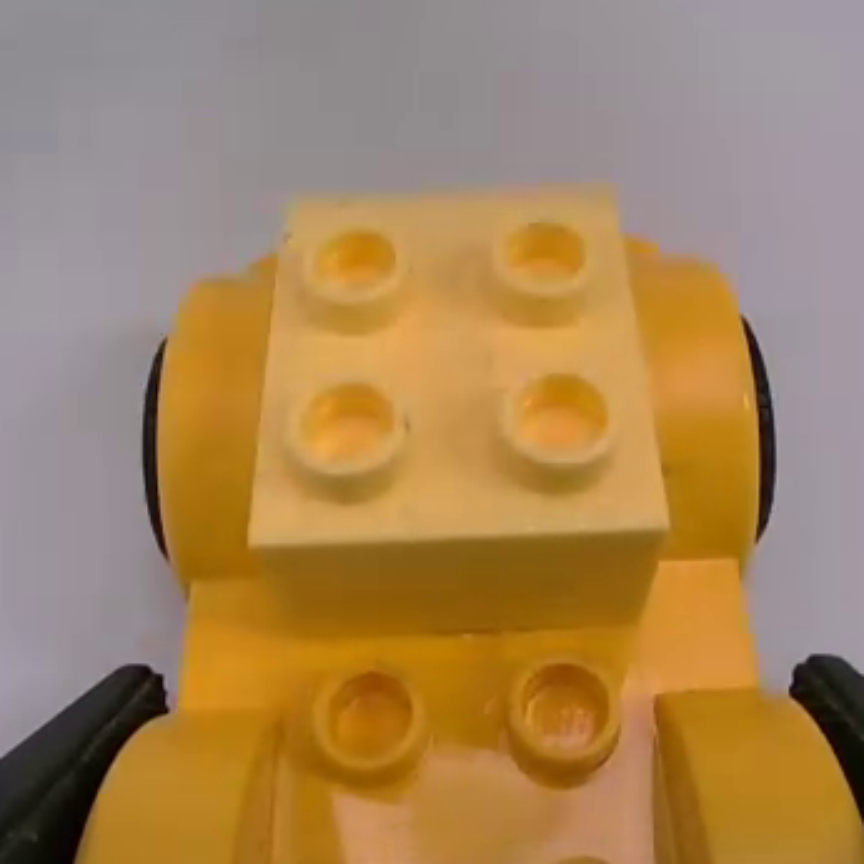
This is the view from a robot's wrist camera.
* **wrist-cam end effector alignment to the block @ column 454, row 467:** Left by 0.2 cm; up by 3.2 cm
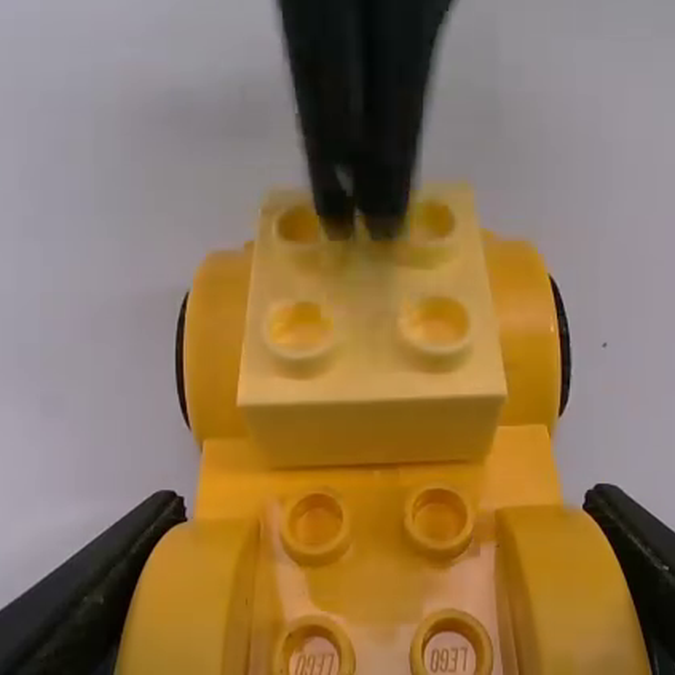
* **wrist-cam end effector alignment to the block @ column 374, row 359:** Left by 0.2 cm; up by 3.2 cm
